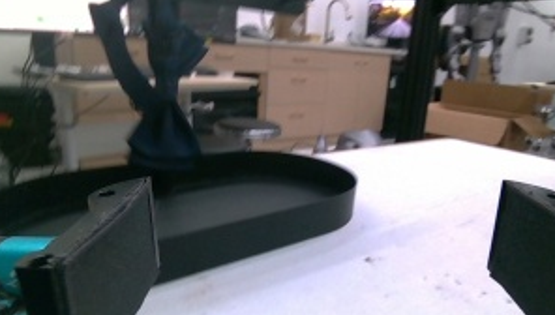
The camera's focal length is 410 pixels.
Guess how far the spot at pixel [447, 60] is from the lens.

3543 mm

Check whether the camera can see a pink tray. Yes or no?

no

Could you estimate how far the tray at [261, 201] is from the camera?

379 mm

